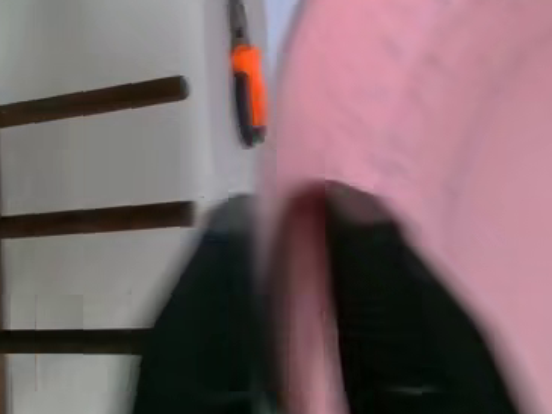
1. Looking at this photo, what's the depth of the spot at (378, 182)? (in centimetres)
About 11.7 cm
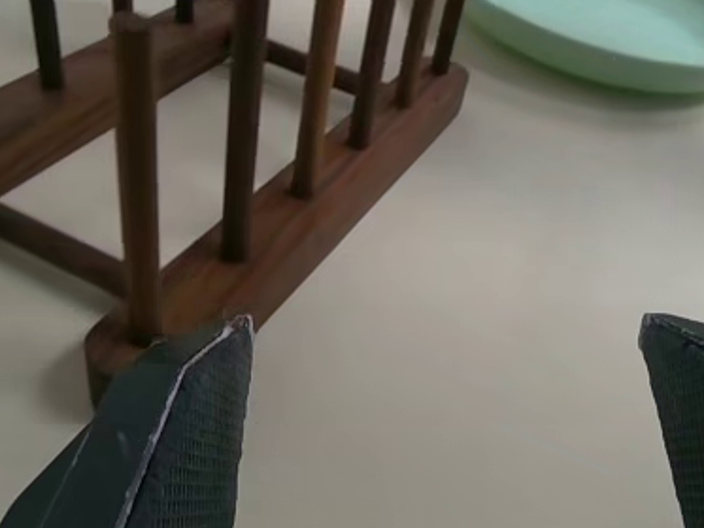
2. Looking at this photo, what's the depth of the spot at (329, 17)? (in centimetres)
About 18.9 cm
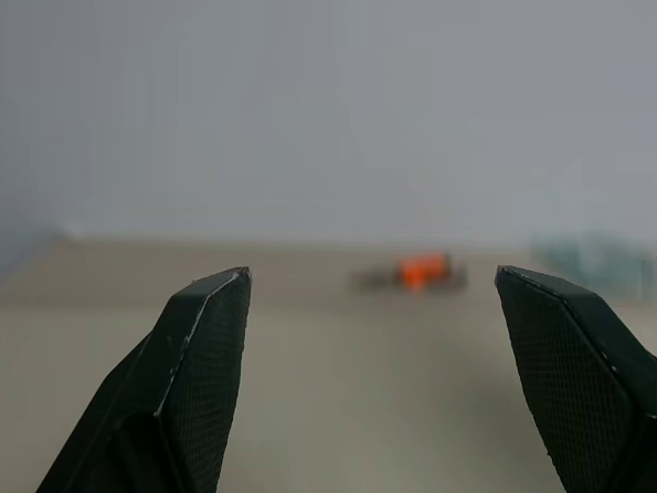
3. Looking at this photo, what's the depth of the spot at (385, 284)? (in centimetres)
About 50.6 cm
